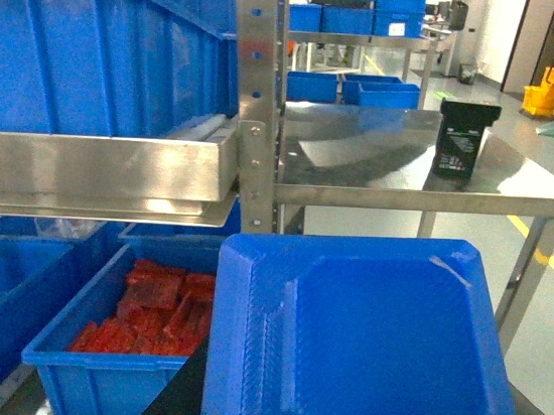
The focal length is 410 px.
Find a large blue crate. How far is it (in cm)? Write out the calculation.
Position in the image: (355, 353)
Edges: (209, 351), (501, 351)
Span in the image = 501 - 209 = 292 px
Physical span: about 4.6 cm
Depth = focal length * physical span / span in the image = 410 * 4.6 / 292 = 6.5 cm
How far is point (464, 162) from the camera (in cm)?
76.8
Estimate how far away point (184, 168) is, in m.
0.460
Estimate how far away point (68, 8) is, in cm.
39.7
